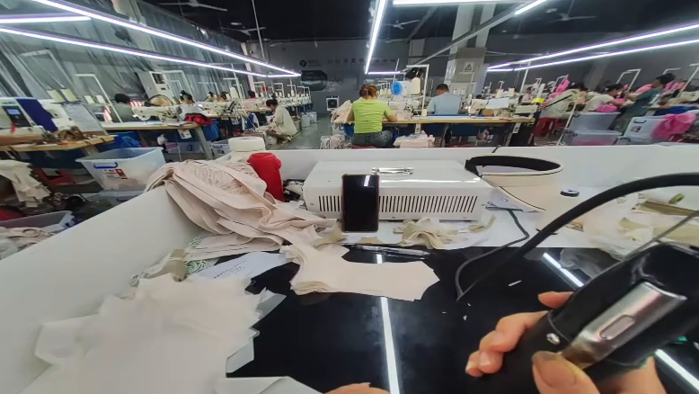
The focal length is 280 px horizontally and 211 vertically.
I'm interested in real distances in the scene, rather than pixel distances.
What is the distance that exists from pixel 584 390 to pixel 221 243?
555 millimetres

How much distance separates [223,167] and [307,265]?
335 mm

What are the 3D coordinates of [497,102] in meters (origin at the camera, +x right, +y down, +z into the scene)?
(1.535, -1.263, 3.258)

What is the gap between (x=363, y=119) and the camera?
2.897m

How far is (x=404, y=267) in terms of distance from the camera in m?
0.428

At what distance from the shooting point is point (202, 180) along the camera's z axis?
0.521 metres

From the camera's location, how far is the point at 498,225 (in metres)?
0.605

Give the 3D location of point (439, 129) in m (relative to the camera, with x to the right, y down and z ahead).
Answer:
(1.031, -0.998, 3.503)

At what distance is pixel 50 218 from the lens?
157.5 centimetres

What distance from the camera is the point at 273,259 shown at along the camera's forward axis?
45.3 cm

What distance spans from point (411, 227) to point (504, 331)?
1.360 feet

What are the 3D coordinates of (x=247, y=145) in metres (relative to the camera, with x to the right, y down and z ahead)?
(-0.267, -0.170, 0.768)

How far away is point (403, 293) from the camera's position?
365 millimetres

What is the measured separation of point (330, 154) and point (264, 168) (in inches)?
9.02

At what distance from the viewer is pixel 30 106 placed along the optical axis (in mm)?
1962

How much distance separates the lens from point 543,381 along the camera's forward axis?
10.8cm
